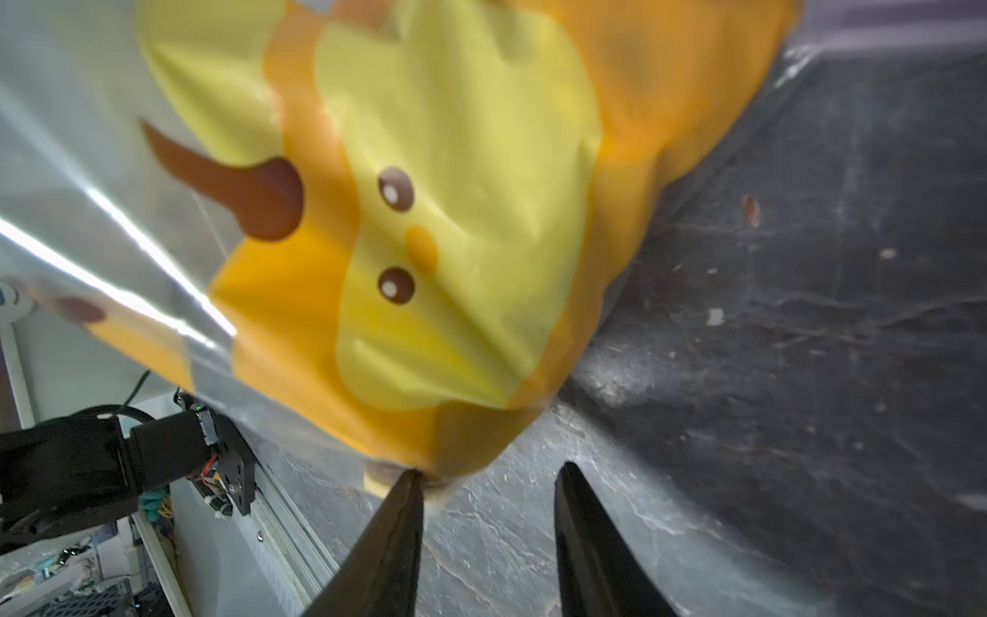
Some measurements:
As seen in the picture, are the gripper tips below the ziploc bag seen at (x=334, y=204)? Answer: Yes.
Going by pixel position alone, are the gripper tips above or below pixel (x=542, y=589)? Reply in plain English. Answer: In the 2D image, the gripper tips are above pixel (x=542, y=589).
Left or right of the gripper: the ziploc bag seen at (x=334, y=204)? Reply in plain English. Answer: Left, that's it.
